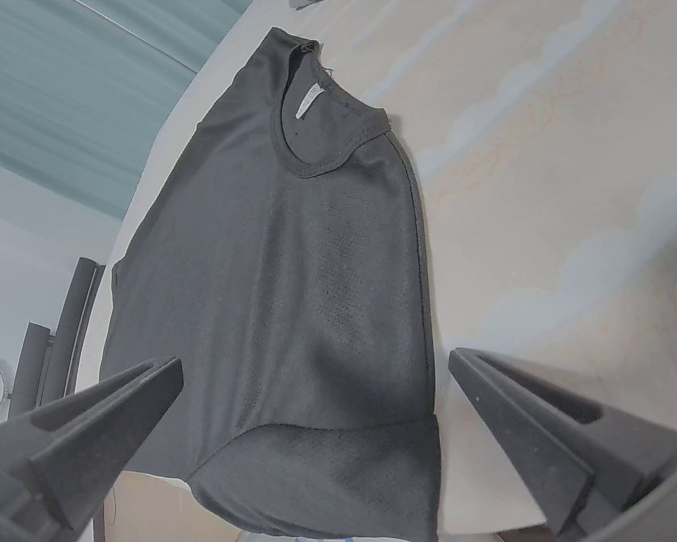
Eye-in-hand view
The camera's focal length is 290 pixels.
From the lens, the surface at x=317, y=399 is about 124 mm away.
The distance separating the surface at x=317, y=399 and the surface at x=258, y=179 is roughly 172 mm.
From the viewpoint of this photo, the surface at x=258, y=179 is 224 mm away.
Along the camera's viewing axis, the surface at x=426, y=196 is 121 mm out.
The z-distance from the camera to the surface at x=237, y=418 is 153 mm.
